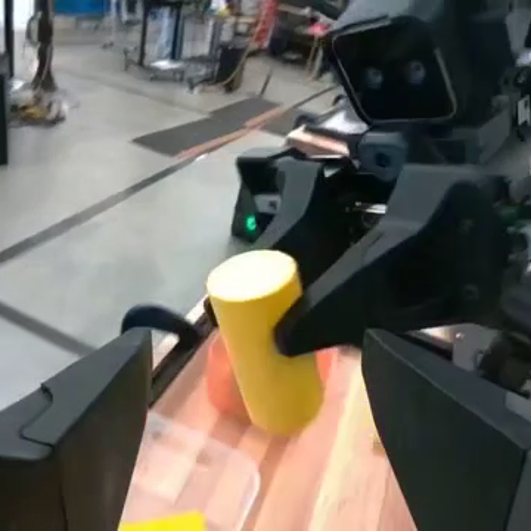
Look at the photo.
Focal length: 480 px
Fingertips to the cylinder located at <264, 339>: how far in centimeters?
4.7cm

